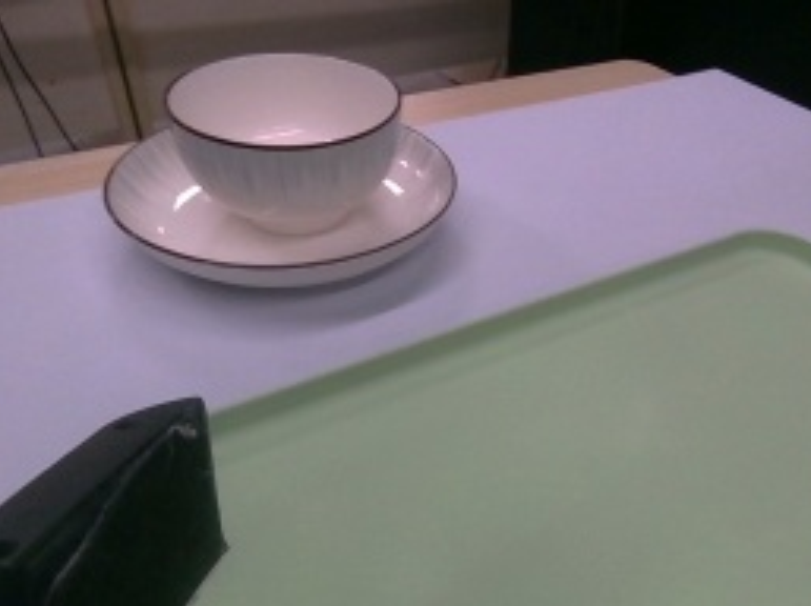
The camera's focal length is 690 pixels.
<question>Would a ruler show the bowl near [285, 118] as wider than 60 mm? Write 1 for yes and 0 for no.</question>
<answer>1</answer>
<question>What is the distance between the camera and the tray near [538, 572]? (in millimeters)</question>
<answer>Approximately 228 mm.</answer>
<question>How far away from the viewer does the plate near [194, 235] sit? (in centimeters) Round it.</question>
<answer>Approximately 36 cm.</answer>
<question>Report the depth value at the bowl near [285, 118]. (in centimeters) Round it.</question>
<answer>Approximately 38 cm.</answer>
